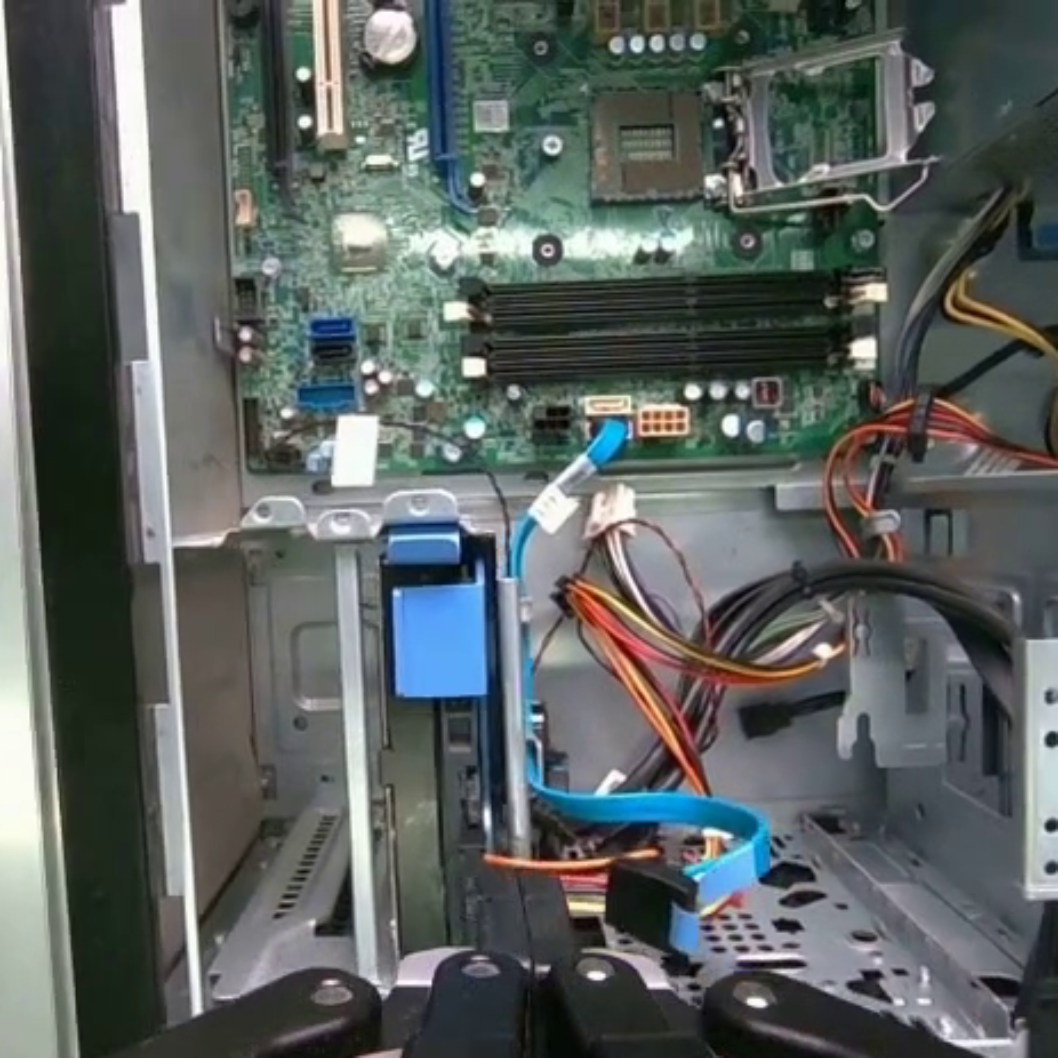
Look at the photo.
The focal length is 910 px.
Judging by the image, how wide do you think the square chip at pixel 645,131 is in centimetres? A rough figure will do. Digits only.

4

